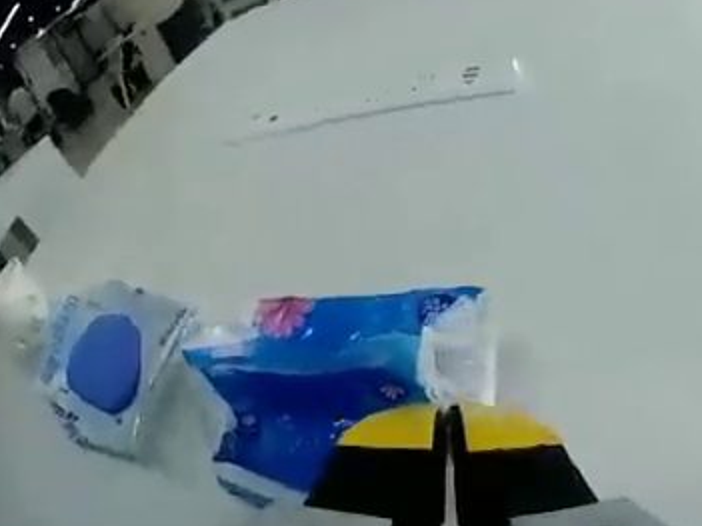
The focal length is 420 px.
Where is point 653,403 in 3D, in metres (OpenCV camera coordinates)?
(0.110, 0.058, 0.125)

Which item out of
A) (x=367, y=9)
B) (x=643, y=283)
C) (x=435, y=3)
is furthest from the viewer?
(x=367, y=9)

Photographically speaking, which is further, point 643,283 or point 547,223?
point 547,223

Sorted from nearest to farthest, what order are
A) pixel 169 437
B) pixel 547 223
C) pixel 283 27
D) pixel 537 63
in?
pixel 547 223
pixel 169 437
pixel 537 63
pixel 283 27

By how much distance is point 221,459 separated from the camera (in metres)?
0.185

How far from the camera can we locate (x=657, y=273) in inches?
6.00

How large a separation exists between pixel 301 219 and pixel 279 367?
5.65 inches

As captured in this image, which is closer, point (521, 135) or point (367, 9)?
point (521, 135)

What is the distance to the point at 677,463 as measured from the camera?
4.21 inches

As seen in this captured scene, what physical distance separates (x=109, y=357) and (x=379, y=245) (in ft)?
0.722

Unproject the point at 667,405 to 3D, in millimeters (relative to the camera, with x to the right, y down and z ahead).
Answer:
(115, 59, 121)

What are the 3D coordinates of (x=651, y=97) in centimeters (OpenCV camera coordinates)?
(19.4, -11.0, 21.2)

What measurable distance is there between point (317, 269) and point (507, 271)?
11.1 cm

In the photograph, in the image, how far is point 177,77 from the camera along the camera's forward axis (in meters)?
0.773

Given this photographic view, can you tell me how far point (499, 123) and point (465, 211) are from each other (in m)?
0.081

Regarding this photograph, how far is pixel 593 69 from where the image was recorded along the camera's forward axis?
25.3 centimetres

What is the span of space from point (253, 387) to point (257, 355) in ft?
0.045

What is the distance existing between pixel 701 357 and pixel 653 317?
0.029 m

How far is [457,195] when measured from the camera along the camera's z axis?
0.237 meters

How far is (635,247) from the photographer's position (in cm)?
16.5

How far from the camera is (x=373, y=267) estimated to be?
232 millimetres

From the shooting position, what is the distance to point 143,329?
10.80 inches
